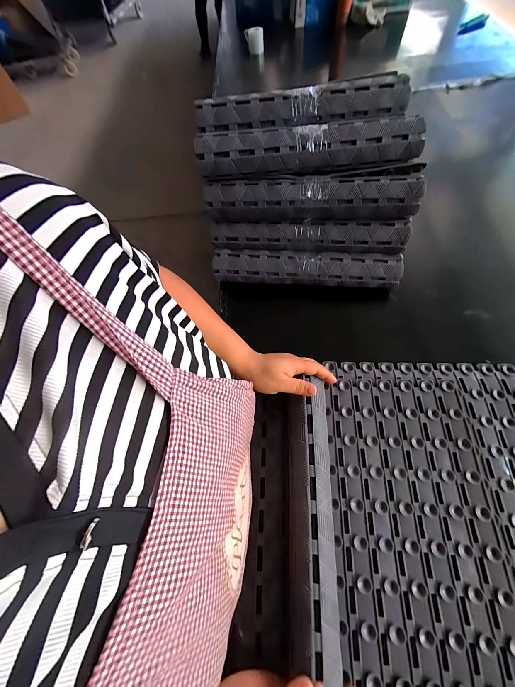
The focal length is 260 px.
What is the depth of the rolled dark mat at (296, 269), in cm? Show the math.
Edges: (212, 265), (403, 272)
Real span ~ 41.7 cm
Apparent span = sqrt((403 - 212)**2 + (272 - 265)**2) = 191 px
Depth = focal length * real span / apparent span = 260 * 41.7 / 191 = 56.8 cm
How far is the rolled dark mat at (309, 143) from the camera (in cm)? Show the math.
Edges: (196, 158), (424, 137)
Real span ~ 41.0 cm
Apparent span = sqrt((424 - 196)**2 + (158 - 137)**2) = 229 px
Depth = focal length * real span / apparent span = 260 * 41.0 / 229 = 46.6 cm
